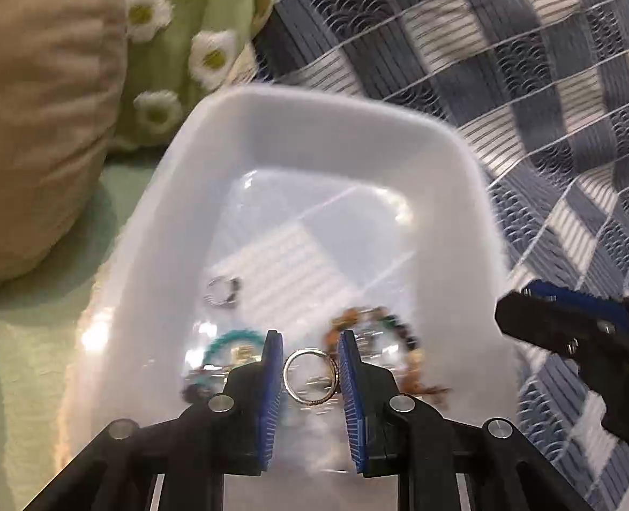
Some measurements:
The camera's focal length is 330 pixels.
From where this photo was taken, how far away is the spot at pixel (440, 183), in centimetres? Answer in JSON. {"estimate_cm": 24.2}
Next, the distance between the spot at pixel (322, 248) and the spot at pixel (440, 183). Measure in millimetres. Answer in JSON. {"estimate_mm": 106}
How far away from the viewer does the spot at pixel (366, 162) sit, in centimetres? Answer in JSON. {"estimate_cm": 26.7}
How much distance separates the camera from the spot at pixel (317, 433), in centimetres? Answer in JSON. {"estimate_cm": 17.9}
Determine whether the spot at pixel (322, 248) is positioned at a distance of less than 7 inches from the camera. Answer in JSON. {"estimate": false}
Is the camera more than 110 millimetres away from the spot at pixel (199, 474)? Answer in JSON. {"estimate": false}
